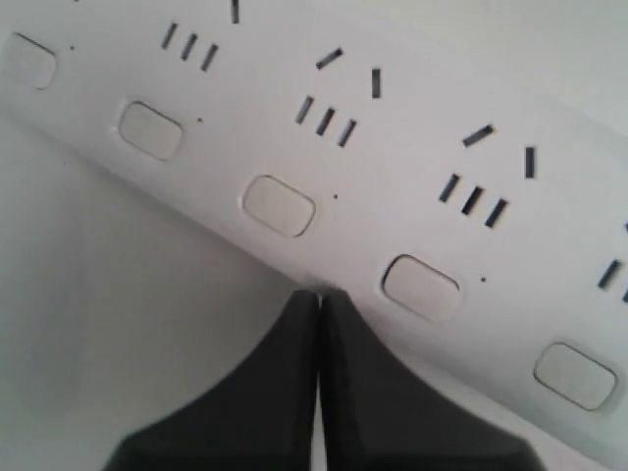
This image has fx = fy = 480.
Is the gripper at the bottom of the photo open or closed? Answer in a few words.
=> Closed, or nearly so
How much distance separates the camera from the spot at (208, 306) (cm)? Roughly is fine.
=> 14 centimetres
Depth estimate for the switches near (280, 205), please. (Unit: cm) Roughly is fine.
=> 13 centimetres
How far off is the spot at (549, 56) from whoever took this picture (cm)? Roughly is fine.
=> 12 centimetres
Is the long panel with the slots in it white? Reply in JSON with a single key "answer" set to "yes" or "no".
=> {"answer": "yes"}
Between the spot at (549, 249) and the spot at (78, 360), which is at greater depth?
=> the spot at (78, 360)
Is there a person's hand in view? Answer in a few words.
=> No, there isn't.
